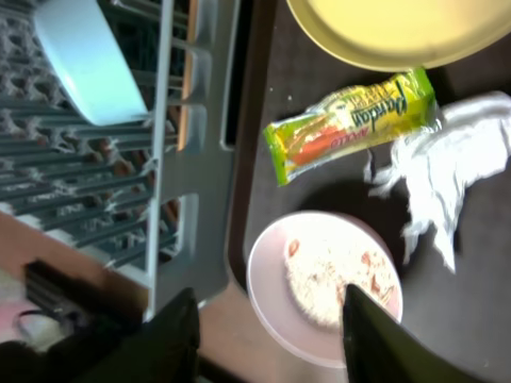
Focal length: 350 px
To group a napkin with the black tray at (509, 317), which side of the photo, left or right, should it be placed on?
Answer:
right
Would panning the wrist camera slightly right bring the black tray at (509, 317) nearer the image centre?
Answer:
yes
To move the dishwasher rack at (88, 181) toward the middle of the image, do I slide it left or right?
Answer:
right
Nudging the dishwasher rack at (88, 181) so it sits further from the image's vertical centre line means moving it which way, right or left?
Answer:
left
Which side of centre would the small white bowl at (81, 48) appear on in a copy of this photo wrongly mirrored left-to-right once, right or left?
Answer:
right
